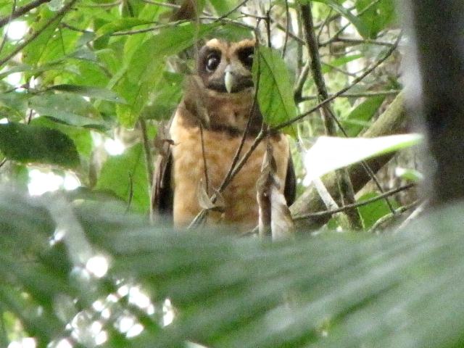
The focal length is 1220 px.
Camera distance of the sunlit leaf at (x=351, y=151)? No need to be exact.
2.0 metres

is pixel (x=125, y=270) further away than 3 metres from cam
no

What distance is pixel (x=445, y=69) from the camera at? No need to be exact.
1.9 metres

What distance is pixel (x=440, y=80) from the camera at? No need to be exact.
1.9 metres

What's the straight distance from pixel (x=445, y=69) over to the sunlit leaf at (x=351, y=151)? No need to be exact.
0.2 metres

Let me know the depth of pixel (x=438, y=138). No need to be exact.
1.9 metres

